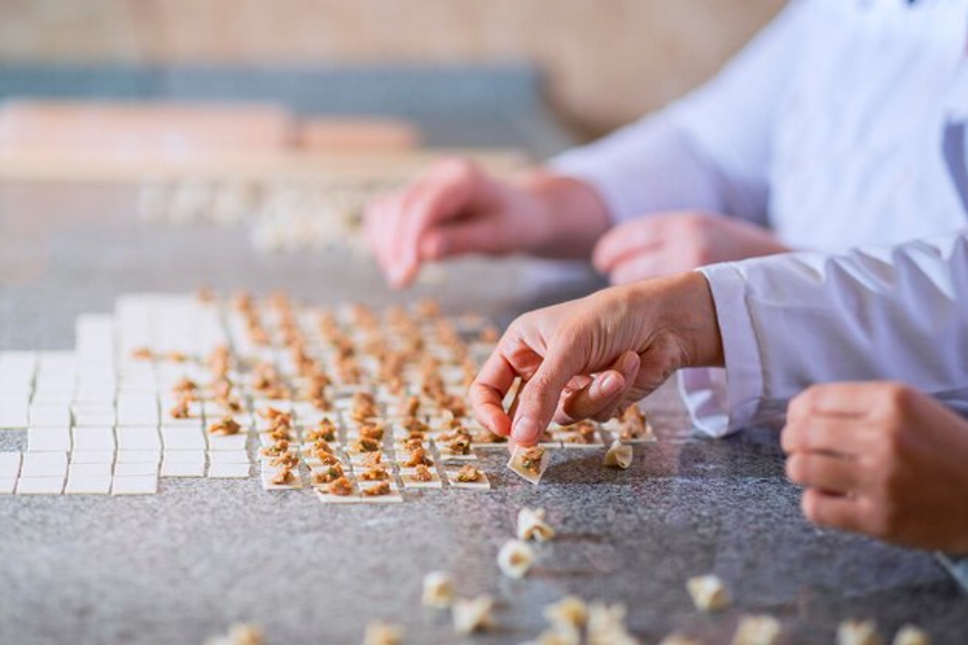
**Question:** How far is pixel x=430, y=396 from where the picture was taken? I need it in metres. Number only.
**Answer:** 1.50

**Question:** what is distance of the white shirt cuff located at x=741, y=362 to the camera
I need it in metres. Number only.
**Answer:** 1.38

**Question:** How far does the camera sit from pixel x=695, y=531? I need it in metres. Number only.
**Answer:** 1.26

